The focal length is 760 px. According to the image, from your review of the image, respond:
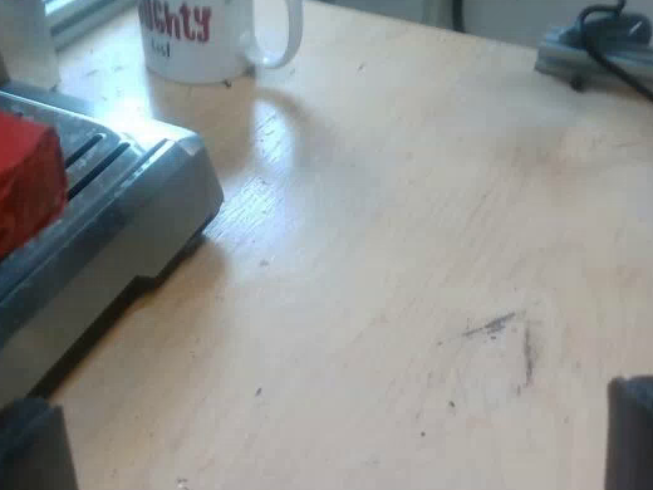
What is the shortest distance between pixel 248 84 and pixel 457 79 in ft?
0.50

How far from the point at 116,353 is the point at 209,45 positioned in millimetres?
257

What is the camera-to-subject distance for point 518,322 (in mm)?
372

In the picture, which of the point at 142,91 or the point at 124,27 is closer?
the point at 142,91

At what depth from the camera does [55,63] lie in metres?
0.52

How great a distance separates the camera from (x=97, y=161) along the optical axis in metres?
0.36

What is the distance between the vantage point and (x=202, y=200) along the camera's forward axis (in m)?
0.39

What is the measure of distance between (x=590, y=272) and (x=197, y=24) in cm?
29.5

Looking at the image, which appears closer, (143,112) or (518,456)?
(518,456)

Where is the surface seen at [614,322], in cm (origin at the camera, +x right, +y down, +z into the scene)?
(14.0, 3.8, 37.5)

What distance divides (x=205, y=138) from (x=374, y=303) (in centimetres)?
17.6

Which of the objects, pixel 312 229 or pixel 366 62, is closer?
pixel 312 229

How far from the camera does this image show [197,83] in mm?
537

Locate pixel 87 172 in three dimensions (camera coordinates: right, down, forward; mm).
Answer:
(-110, -33, 352)

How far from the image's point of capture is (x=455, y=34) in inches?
24.33

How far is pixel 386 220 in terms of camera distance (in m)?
0.43

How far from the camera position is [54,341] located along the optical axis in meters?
0.30
